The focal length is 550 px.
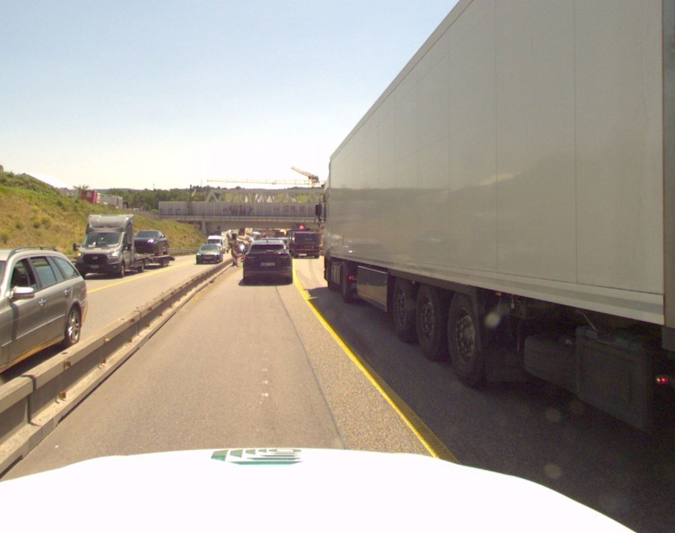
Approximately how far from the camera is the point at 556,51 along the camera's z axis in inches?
158

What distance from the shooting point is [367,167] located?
10608mm

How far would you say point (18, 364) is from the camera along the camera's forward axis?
5735 millimetres

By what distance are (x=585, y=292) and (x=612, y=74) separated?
129 cm

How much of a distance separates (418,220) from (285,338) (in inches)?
112

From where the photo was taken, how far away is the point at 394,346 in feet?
27.1

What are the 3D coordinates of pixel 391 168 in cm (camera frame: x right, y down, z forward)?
(77, -149, 871)

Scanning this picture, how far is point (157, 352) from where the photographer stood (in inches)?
291

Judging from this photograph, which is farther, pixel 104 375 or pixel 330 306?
pixel 330 306

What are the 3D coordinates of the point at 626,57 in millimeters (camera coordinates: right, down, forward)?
(1556, -1144, 3310)

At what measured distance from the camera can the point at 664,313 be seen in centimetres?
313

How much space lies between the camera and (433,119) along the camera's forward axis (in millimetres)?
6667

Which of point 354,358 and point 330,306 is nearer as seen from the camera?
point 354,358

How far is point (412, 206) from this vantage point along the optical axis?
7.59m

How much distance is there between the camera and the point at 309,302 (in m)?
13.9

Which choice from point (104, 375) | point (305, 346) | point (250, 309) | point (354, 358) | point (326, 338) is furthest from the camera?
point (250, 309)

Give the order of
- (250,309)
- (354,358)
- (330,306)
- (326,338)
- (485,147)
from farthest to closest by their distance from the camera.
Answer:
(330,306)
(250,309)
(326,338)
(354,358)
(485,147)

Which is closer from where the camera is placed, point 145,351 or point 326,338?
point 145,351

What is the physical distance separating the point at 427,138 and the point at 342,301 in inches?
317

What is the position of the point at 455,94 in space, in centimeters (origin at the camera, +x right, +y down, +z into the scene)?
(117, -177, 595)

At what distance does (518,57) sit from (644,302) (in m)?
2.20

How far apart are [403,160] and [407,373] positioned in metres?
2.99

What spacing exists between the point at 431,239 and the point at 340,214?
7.27 metres
